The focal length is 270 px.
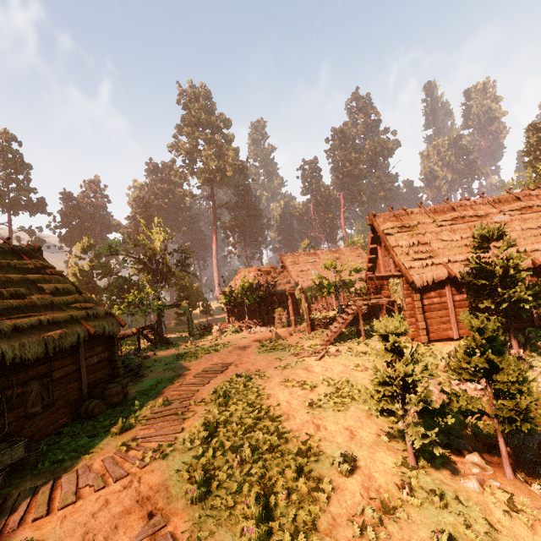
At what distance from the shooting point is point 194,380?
13586mm

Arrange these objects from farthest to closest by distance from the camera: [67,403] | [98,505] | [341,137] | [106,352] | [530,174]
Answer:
[341,137] → [530,174] → [106,352] → [67,403] → [98,505]

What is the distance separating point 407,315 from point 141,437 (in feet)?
43.8

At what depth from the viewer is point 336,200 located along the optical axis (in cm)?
7600

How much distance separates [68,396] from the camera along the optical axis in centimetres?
1057

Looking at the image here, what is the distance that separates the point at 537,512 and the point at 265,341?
46.9 ft

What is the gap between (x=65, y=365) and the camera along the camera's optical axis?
10.6 meters

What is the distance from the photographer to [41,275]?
12.5 m

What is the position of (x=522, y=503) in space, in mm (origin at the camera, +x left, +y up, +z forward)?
(-5047, -4658, 5410)

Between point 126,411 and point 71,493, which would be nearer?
point 71,493

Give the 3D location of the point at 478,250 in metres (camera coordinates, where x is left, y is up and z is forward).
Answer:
(-9.62, 0.92, 12.54)

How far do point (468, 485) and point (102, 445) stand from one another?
9924mm

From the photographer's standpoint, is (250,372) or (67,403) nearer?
(67,403)

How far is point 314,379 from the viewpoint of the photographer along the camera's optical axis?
11.9 meters

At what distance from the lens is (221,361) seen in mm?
16125

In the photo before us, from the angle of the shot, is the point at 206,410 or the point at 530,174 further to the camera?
the point at 530,174

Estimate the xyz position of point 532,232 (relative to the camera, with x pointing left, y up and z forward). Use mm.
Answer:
(-14608, 2094, 15055)

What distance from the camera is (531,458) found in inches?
294

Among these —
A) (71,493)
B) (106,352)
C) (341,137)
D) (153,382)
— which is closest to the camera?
(71,493)

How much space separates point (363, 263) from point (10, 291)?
35.6m

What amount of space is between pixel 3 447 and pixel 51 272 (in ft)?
27.3

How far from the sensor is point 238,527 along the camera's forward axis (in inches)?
207

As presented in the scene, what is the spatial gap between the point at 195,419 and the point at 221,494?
11.1ft
